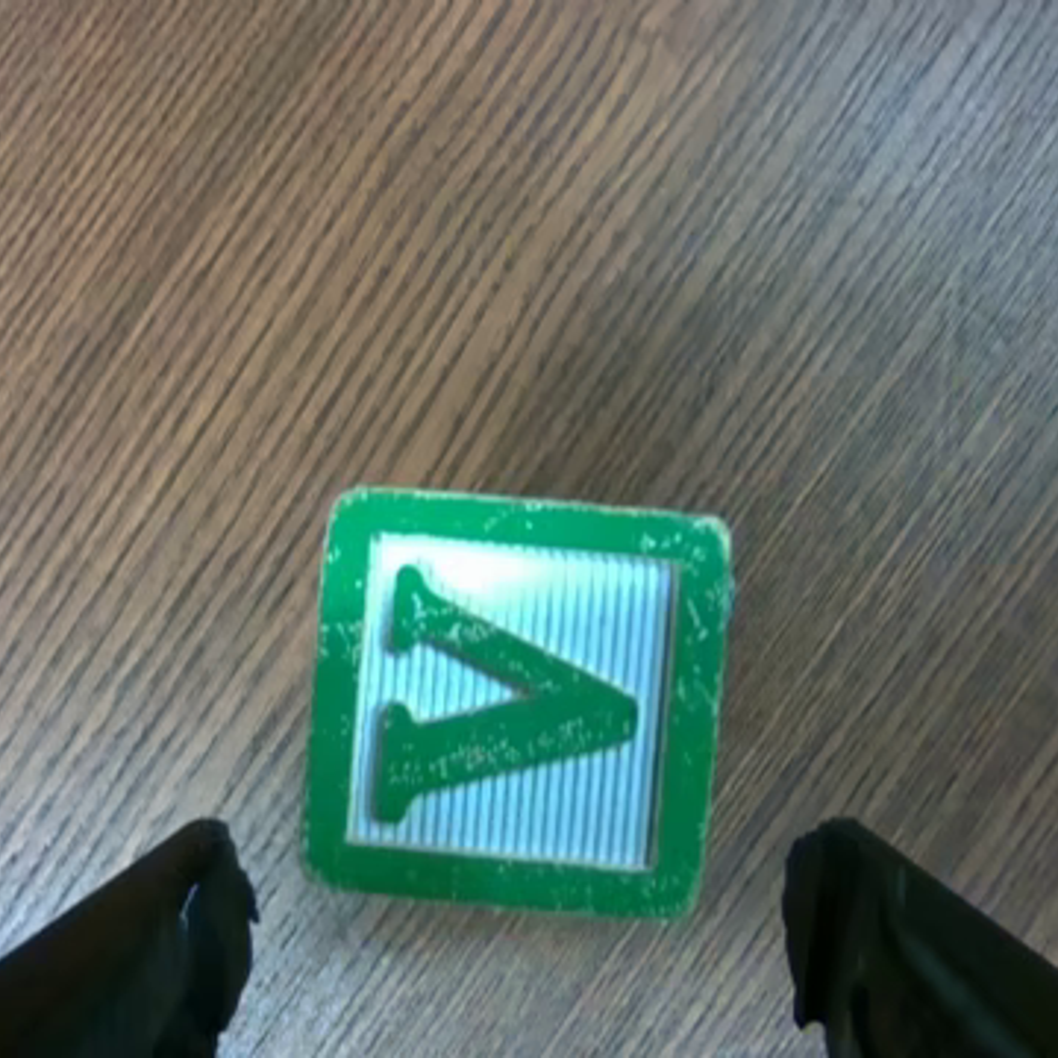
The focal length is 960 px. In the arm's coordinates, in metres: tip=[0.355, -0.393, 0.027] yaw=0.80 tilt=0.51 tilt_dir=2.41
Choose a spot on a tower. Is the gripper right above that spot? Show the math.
Tower: pixel (515, 706)
Spot straight below the gripper: (530, 794)
Error right in the image ≈ 0.000 m
Error up in the image ≈ 0.019 m
Image right, in the arm's axes = (cos(yaw), sin(yaw)) = (cos(0.80), sin(0.80)) = (0.697, 0.717)
Image up, in the arm's axes = (-sin(yaw), cos(yaw)) = (-0.717, 0.697)
Move = error right × image right + error up × image up = 0.000 × (0.697, 0.717) + 0.019 × (-0.717, 0.697) = (-0.014, 0.013) m
Target = tip + move = (0.355, -0.393) + (-0.014, 0.013) = (0.341, -0.380) m
Distance to move = √((-0.014)² + 0.013²) = 0.019 m
Lined up (within 0.02 m)? 0.019 < 0.02, so yes
